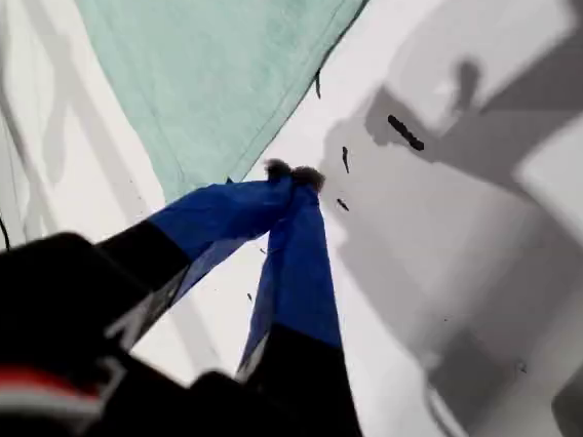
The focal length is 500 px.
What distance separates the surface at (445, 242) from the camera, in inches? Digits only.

6.4

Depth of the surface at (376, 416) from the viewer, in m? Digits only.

0.199

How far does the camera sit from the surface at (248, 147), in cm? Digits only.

21.8

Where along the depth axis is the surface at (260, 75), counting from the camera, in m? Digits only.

0.205

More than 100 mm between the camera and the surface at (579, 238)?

yep

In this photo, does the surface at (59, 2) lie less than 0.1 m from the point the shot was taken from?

nope

